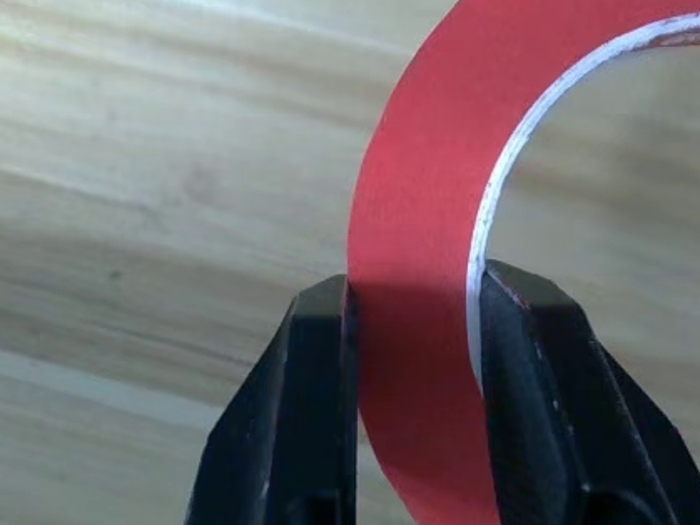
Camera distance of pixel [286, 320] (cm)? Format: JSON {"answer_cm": 7.9}
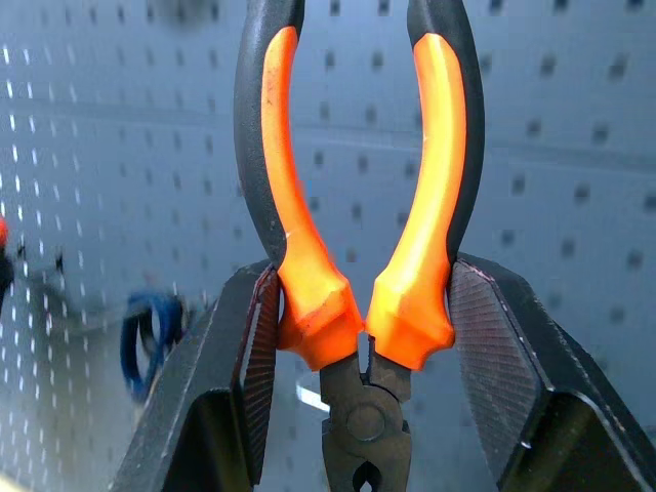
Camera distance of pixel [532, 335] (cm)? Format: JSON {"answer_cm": 6.5}
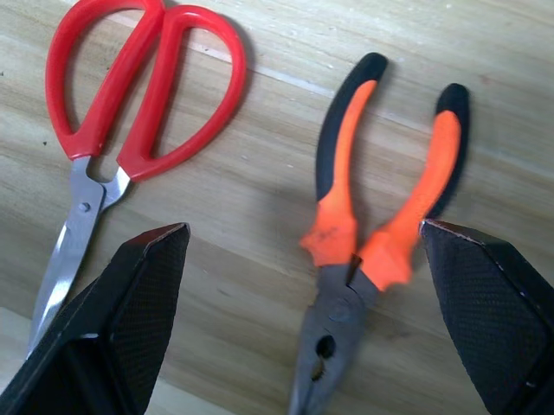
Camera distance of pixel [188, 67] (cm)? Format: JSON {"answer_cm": 15.7}
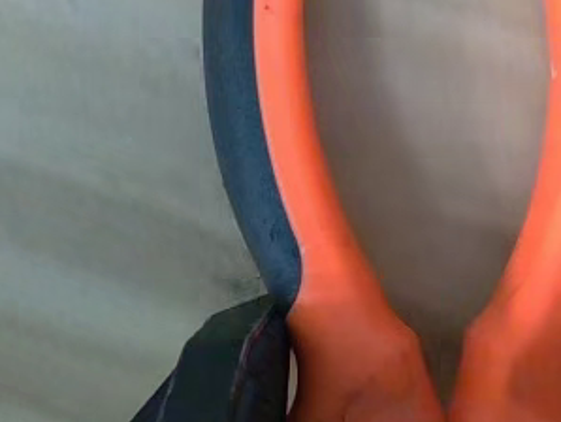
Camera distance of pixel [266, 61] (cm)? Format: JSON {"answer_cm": 9.0}
